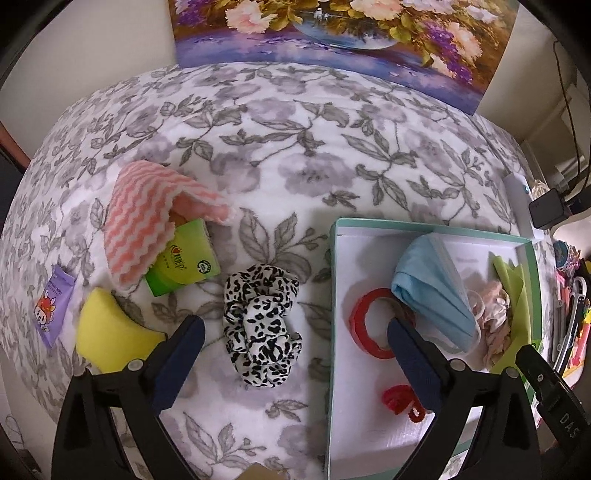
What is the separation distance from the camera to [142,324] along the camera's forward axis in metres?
0.168

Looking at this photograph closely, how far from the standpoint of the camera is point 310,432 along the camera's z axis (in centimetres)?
14.8

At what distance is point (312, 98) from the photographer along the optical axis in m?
0.255

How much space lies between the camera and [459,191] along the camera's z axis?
223 millimetres

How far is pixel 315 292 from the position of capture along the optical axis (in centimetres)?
18.4

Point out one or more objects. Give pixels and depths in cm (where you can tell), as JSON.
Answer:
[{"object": "pink zigzag cloth", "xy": [147, 225], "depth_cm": 14.6}, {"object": "flower painting", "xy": [351, 33]}, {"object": "black-and-white leopard scrunchie", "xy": [263, 325], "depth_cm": 14.1}, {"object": "yellow sponge", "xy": [110, 336], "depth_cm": 13.3}, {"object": "purple packet", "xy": [51, 306]}, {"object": "green tissue pack", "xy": [184, 262], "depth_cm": 16.2}]

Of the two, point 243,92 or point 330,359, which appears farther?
point 243,92

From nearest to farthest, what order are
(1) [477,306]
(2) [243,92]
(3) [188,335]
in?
(3) [188,335] → (1) [477,306] → (2) [243,92]

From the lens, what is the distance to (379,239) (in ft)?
0.640

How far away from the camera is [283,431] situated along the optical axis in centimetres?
14.8

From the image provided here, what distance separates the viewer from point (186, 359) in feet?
0.276

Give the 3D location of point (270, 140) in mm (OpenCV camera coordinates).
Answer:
(-27, -125, 228)

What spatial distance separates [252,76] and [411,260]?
0.344 m

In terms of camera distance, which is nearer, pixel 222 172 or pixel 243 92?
pixel 222 172

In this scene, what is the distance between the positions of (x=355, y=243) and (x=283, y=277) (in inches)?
2.82

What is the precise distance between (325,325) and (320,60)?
1.307ft

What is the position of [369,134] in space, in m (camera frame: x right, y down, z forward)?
(0.090, -0.145, 0.238)

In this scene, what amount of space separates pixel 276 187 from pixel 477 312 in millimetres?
230
